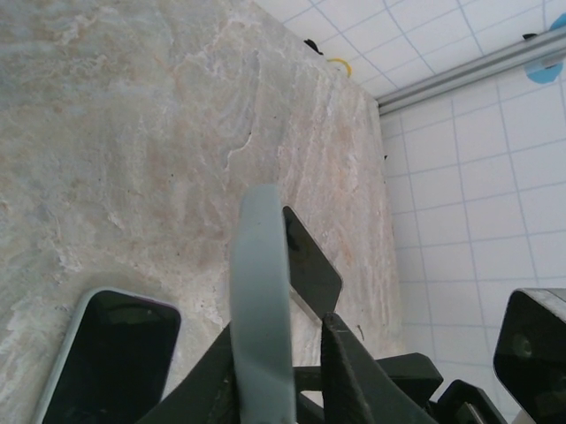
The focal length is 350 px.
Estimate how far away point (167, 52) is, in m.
0.306
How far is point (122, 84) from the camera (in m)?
0.268
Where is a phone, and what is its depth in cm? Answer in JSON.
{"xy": [110, 368], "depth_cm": 21.6}
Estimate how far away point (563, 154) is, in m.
0.540
